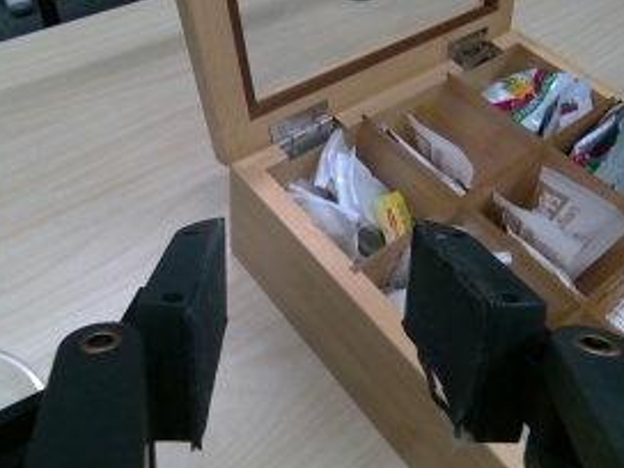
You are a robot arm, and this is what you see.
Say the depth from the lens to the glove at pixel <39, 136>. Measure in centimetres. Can't see any glove.
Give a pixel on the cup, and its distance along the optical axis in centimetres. Can't see any cup.
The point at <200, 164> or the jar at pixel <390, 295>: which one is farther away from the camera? Not in this picture.
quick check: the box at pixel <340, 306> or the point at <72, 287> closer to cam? The box at pixel <340, 306>.
